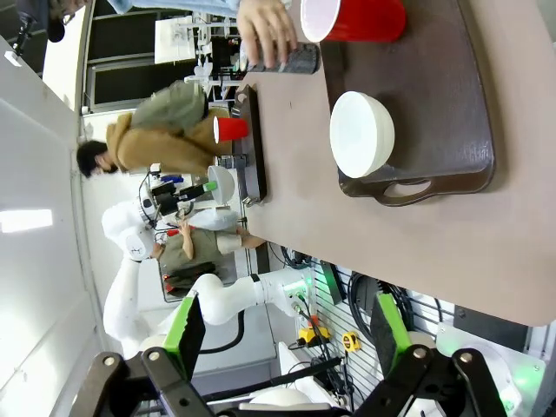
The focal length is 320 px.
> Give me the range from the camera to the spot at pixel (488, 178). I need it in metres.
~0.242 meters.
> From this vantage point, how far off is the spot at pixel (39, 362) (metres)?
~2.074 meters.
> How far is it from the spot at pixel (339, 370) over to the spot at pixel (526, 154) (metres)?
~0.898 meters.
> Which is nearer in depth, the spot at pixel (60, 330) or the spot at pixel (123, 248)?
The spot at pixel (123, 248).
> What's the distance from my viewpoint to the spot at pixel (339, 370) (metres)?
~0.923 meters.
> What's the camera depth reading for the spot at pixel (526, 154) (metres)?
~0.218 meters.
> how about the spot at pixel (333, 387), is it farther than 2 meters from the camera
No.
